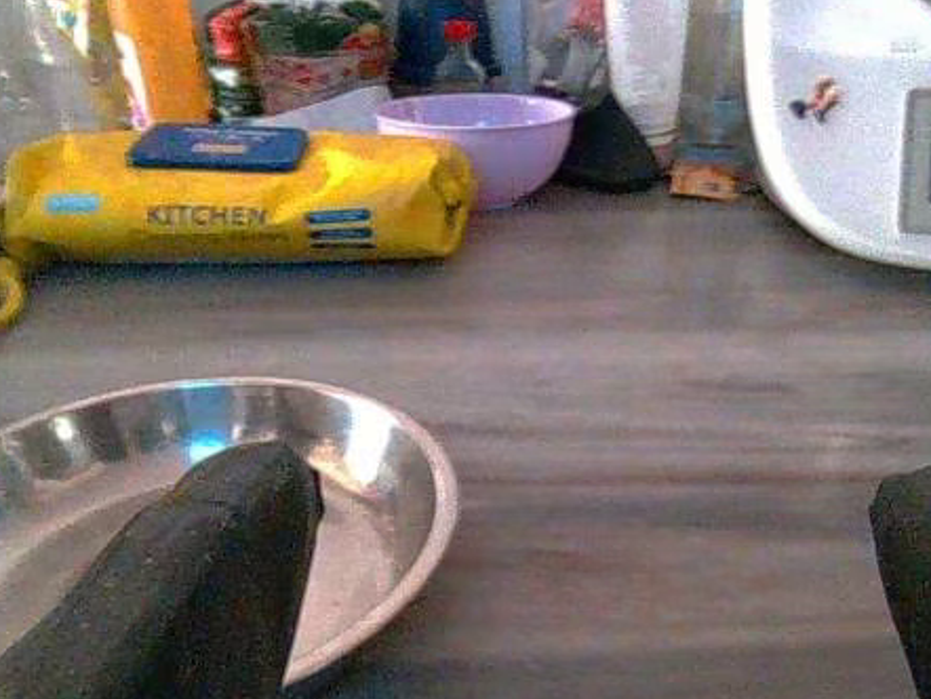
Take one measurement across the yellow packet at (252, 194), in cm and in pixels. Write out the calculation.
Real size ≈ 24.4 cm
Opposite edges: (2, 198), (474, 192)
Size in pixels = √((474 − 2)² + (198 − 192)²) = 472 px
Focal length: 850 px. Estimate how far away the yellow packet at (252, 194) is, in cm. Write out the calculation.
Depth = focal length × real size / size in pixels = 850 × 24.4 / 472 = 43.9 cm
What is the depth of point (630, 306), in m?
0.432
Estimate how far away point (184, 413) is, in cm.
27.9
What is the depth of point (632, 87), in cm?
63.6
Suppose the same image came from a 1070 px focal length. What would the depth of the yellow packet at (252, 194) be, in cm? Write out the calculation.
Depth = focal length × real size / size in pixels = 1070 × 24.4 / 472 = 55.3 cm
